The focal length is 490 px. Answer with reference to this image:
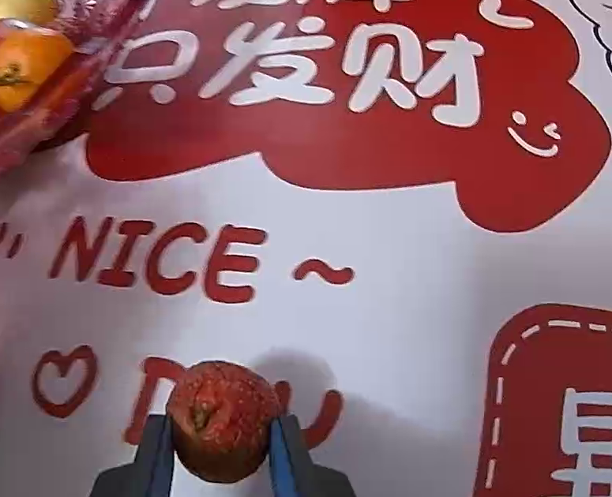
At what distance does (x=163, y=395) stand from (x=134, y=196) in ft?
0.300

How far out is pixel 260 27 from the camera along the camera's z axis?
257 mm

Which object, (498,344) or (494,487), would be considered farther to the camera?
(498,344)

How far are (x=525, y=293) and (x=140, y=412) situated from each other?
141 mm

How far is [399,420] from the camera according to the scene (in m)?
0.142

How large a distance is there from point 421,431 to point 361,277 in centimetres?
5.7

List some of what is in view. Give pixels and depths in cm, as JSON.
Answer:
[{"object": "rough red lychee-like fruit", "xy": [221, 421], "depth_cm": 10.7}]

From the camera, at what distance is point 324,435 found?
0.142 metres

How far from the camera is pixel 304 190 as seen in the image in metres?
0.192

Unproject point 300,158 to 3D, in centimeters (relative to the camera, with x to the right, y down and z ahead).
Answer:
(-0.2, -3.7, 20.0)

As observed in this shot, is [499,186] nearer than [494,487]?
No

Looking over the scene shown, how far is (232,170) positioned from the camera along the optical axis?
0.201m

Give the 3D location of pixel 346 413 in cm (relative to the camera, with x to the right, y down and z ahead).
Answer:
(1.4, 5.1, 14.5)

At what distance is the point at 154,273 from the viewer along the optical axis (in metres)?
0.179

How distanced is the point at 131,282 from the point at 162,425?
0.086 metres

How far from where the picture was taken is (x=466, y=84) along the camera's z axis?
216 millimetres

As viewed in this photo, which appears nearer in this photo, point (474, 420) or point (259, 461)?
point (259, 461)

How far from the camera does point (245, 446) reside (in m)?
0.109
